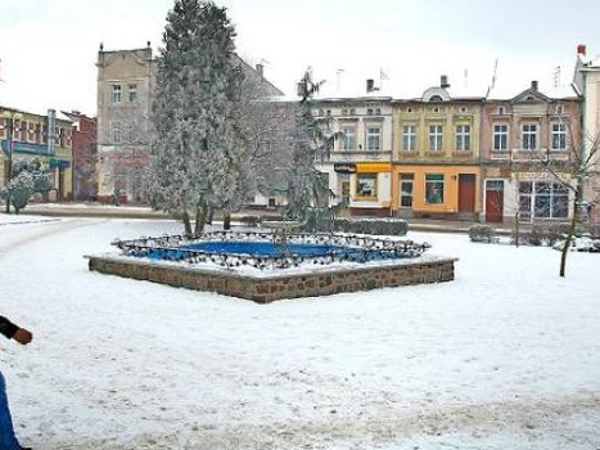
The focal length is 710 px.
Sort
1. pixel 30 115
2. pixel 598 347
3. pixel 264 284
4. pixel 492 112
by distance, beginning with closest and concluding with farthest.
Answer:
pixel 598 347 < pixel 264 284 < pixel 492 112 < pixel 30 115

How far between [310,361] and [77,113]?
5680 cm

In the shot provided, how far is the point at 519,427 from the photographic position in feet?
21.0

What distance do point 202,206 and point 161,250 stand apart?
866cm

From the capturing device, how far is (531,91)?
1612 inches

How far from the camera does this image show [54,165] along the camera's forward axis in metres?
54.1

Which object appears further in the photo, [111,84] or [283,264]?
[111,84]

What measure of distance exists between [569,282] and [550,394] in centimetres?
922

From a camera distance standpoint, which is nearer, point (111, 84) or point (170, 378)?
point (170, 378)

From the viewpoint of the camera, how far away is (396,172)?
43.9 meters

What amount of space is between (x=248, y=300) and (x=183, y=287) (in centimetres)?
174

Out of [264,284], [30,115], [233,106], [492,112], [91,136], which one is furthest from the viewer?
[91,136]

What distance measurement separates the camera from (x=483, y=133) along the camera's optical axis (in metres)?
42.2

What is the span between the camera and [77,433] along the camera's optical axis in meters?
5.95

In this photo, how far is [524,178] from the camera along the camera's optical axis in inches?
1636

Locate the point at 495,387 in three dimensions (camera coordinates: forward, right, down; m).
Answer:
(7.64, 2.05, 1.71)

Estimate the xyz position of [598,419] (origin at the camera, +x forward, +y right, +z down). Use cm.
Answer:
(667, 272, 178)

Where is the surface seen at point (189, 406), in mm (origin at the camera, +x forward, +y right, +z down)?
(6752, -1047, 1714)

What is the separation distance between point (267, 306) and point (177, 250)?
142 inches

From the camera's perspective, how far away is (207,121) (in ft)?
76.8

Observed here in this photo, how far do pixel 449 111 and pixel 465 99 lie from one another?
1223 millimetres

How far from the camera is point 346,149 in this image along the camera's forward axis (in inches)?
1754
